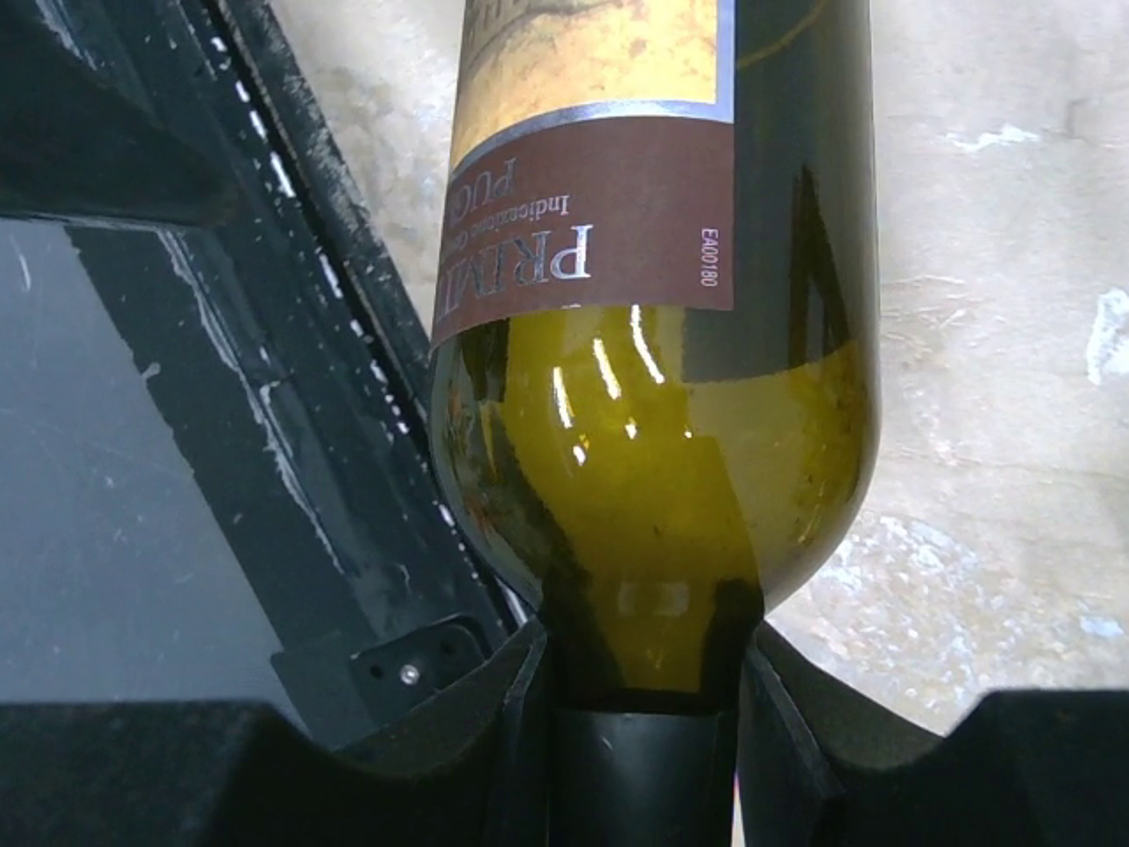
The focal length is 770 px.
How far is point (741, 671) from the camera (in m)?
0.11
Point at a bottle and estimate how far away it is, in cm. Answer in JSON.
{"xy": [655, 404], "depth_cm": 9.6}
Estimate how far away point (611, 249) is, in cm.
9.7
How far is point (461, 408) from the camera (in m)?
0.11
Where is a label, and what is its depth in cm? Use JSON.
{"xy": [593, 149], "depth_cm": 9.9}
